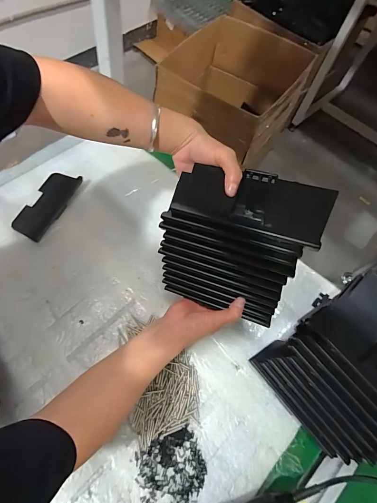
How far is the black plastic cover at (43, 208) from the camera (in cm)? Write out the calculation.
Edges: (79, 176), (28, 238)
Real span ≈ 16.7 cm
Span in the image = sqrt((79 - 28)^2 + (238 - 176)^2) = 80 px
Focal length ≈ 300 px
Depth = focal length * real span / span in the image = 300 * 16.7 / 80 = 62.6 cm
